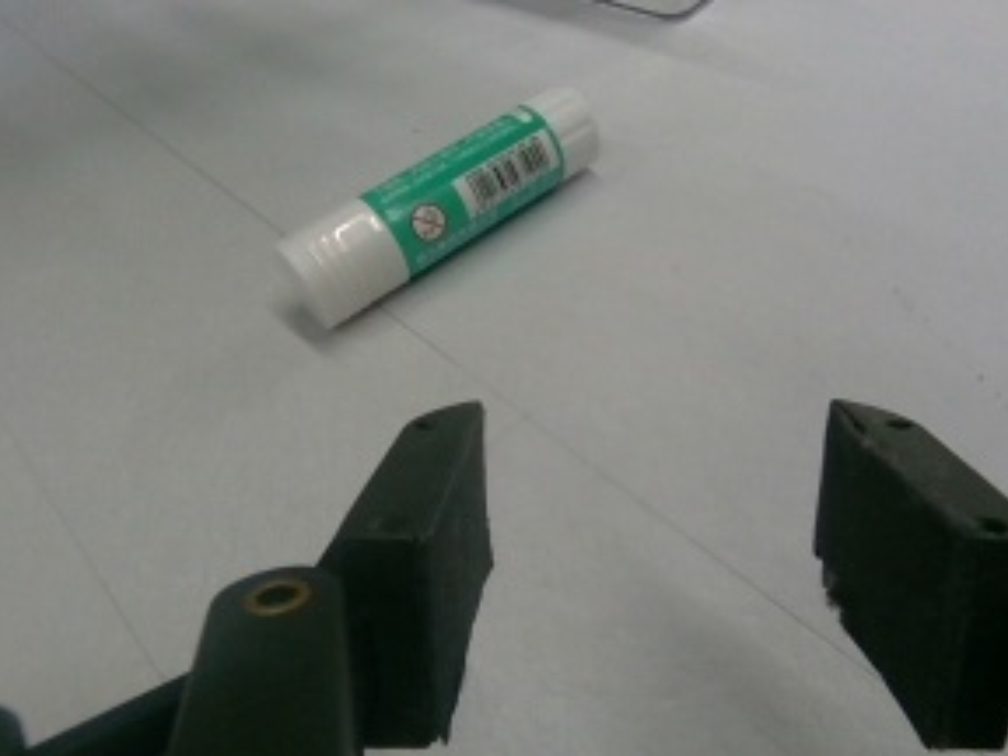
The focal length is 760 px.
Would the white cap at 344,253 be in the half of this photo touching the neighbouring image if the neighbour went on the right?
Answer:
No
Which border of the frame, left or right, lies nearest the white cap at 344,253?
Answer:
Left
